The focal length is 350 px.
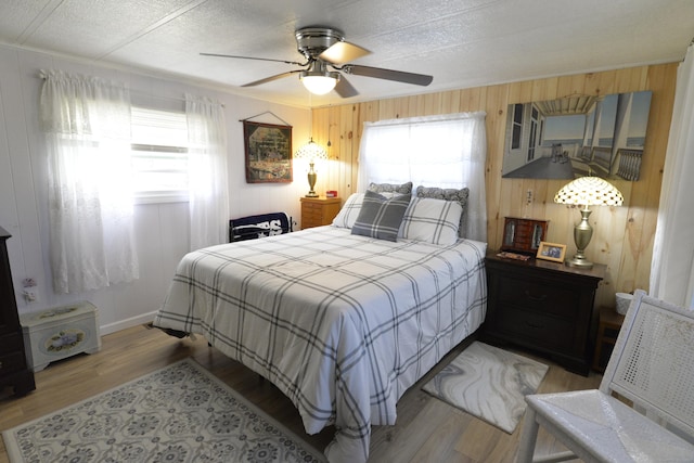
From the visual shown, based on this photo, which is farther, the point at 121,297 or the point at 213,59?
the point at 121,297

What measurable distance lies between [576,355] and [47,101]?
4.11 meters

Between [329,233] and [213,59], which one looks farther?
[329,233]

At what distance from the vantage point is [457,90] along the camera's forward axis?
323cm

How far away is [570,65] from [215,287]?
293cm

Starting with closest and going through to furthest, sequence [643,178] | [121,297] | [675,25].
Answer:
[675,25]
[643,178]
[121,297]

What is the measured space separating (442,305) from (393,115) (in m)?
2.23

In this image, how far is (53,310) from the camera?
2537 mm

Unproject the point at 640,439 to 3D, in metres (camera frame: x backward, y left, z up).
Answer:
(-1.21, -1.03, -0.73)

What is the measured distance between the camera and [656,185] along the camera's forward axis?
7.87 feet

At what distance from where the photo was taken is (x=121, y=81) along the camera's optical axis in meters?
2.79

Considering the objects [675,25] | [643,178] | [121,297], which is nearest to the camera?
[675,25]

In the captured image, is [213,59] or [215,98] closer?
[213,59]

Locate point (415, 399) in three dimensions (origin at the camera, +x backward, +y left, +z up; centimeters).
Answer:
(-212, -42, -103)

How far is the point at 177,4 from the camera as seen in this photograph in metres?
1.65

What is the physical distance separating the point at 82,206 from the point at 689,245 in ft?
11.9

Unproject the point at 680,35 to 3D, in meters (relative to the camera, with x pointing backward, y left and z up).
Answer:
(-1.89, -1.82, 1.07)

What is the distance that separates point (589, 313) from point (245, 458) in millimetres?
2323

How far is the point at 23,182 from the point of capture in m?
2.41

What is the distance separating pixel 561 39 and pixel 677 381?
1.84 metres

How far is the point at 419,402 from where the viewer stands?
2090 millimetres

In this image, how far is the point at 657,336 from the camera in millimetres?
1370

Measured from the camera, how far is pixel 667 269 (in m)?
1.52
